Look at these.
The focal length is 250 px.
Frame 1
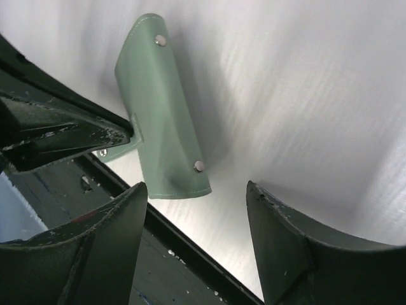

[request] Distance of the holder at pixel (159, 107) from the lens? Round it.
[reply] 14 centimetres
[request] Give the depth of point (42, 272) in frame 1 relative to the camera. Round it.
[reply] 5 centimetres
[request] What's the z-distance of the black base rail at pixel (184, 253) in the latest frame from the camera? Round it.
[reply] 19 centimetres
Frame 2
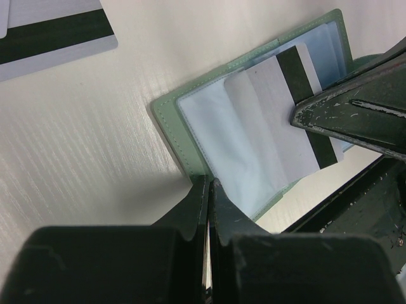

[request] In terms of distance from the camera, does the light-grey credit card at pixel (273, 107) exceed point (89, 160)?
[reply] Yes
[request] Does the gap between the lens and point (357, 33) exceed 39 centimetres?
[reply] No
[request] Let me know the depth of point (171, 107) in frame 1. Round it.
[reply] 14 centimetres
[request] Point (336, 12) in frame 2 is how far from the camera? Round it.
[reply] 20 centimetres
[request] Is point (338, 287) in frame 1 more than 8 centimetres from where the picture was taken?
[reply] No
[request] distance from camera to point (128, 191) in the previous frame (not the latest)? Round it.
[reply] 13 centimetres
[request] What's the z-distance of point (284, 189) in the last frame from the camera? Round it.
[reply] 19 centimetres
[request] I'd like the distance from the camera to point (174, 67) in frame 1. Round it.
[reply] 14 centimetres
